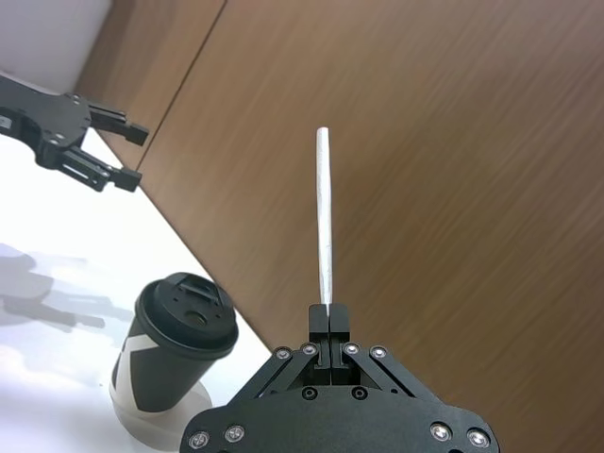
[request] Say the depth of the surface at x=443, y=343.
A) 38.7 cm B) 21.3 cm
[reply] A
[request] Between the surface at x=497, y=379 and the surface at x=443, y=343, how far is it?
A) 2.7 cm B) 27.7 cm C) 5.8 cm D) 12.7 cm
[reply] C
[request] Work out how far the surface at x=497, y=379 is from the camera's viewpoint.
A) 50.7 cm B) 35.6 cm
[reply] B
